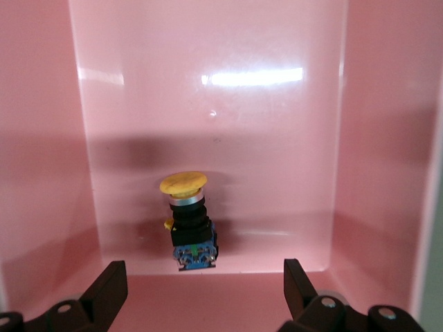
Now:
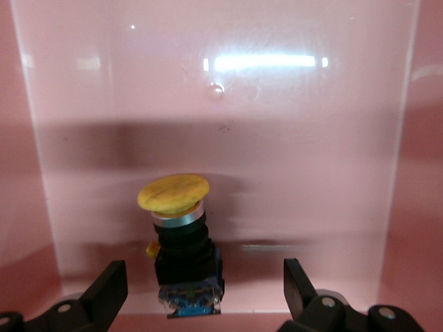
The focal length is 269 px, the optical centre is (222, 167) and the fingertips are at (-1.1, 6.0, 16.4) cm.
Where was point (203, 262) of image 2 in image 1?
[203, 230]
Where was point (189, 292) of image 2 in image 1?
[194, 251]
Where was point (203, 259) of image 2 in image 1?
[203, 228]
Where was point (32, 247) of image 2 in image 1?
[85, 224]
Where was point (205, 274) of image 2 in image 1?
[204, 238]
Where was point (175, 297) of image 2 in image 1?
[184, 255]
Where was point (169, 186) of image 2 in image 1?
[181, 179]
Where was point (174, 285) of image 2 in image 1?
[184, 246]
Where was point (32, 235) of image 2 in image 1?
[83, 217]
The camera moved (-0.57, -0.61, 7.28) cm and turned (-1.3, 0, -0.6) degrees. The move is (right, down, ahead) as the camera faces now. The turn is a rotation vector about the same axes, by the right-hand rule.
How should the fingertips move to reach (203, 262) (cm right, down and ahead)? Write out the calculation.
Match in image 1: (203, 230)
Lens distortion: small
Corrected for the turn = (203, 230) rotated by (1.3, 0, 0.6) degrees = (202, 223)
Disparity in y = 223 - 262 = -39 px
Pixels from centre = 223 - 167 = 56 px
Depth = (focal length * move down - pixels from centre * move ahead) / disparity = (269 * (-0.61) - 56 * 7.28) / (-39) = (-164.09 - 407.68) / (-39) = -571.77 / (-39) = 14.7 cm
Right of the camera = (x - centre x) * depth / focal length = (203 - 222) * 14.7 / 269 = -1.0 cm
Down from the camera = (y - centre y) * depth / focal length = (262 - 167) * 14.7 / 269 = 5.2 cm
From the fingertips = (right, down, depth) - fingertips = (-1.0, 5.2, 14.7) - (-1.1, 6.0, 16.4) = (0.1, -0.8, -1.7) cm
Between the fingers? yes
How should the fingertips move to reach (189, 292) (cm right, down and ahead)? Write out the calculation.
Match in image 1: (194, 251)
Lens distortion: small
Corrected for the turn = (194, 251) rotated by (1.3, 0, 0.6) degrees = (193, 244)
Disparity in y = 244 - 292 = -48 px
Pixels from centre = 244 - 167 = 77 px
Depth = (focal length * move down - pixels from centre * move ahead) / disparity = (269 * (-0.61) - 77 * 7.28) / (-48) = (-164.09 - 560.56) / (-48) = -724.65 / (-48) = 15.1 cm
Right of the camera = (x - centre x) * depth / focal length = (189 - 222) * 15.1 / 269 = -1.9 cm
Down from the camera = (y - centre y) * depth / focal length = (292 - 167) * 15.1 / 269 = 7.0 cm
From the fingertips = (right, down, depth) - fingertips = (-1.9, 7.0, 15.1) - (-1.1, 6.0, 16.4) = (-0.8, 1.0, -1.3) cm
Between the fingers? yes
